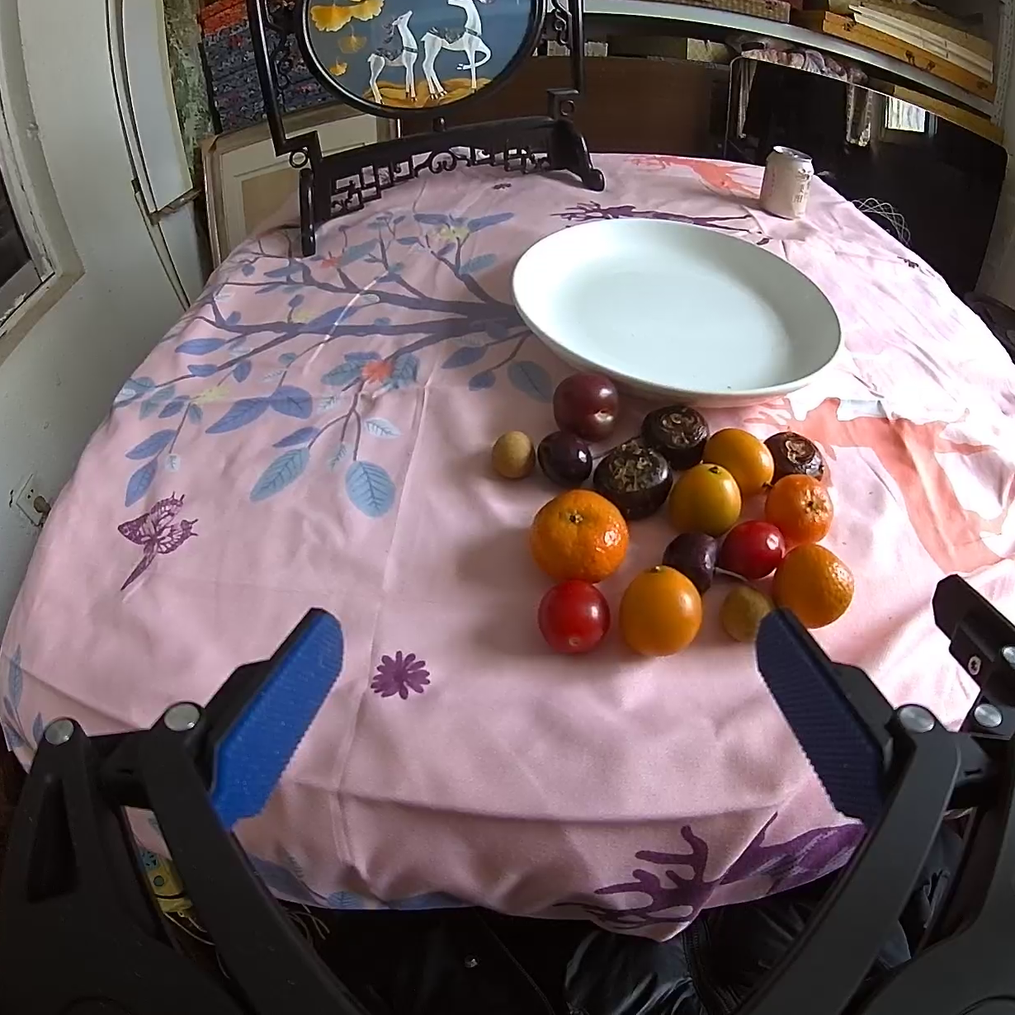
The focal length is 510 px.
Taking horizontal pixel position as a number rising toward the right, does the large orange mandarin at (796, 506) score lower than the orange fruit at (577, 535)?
no
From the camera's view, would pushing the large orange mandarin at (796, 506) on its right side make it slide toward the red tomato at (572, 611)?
yes
